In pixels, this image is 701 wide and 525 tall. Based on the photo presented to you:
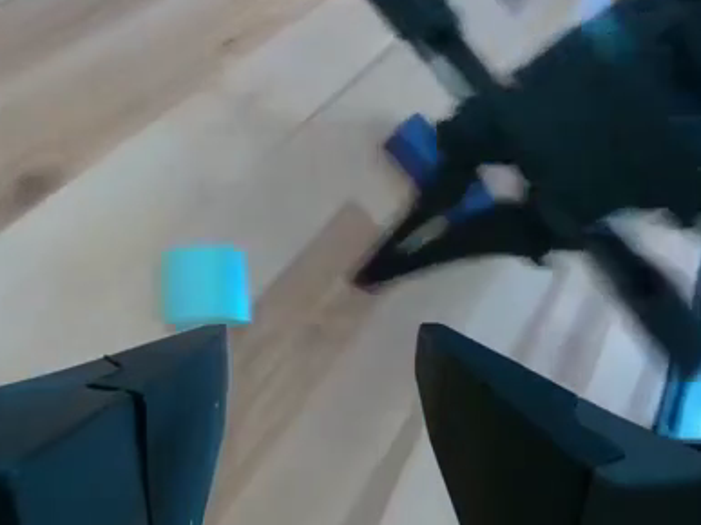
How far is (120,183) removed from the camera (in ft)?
0.766

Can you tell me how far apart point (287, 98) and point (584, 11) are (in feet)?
1.058

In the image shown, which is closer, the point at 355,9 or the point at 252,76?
the point at 252,76

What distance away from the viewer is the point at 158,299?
23.0cm

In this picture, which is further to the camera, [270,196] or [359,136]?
[359,136]

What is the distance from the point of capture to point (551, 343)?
0.361 meters

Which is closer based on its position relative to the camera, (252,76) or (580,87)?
(580,87)

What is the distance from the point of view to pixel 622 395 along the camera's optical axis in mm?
385

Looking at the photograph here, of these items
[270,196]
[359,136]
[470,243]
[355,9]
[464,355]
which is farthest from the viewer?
[355,9]

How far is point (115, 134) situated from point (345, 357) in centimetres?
14.3

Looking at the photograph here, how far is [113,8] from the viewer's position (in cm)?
25.3

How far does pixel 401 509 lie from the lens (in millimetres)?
270

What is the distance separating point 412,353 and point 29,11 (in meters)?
0.235

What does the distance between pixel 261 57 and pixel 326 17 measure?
0.058 meters

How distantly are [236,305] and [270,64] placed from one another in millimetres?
131

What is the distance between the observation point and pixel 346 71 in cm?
32.8

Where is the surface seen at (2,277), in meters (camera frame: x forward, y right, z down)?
(0.197, -0.126, 0.006)

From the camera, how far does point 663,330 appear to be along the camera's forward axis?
224 mm

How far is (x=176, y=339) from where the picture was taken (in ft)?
0.318

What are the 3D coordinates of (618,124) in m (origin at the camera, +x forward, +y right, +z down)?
(0.210, 0.089, -0.047)

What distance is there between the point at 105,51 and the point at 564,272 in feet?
0.970

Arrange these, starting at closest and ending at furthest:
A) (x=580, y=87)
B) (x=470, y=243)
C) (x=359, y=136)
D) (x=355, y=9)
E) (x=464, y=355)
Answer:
(x=464, y=355) < (x=580, y=87) < (x=470, y=243) < (x=359, y=136) < (x=355, y=9)

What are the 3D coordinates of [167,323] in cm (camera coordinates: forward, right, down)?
(22.9, -7.4, 2.5)
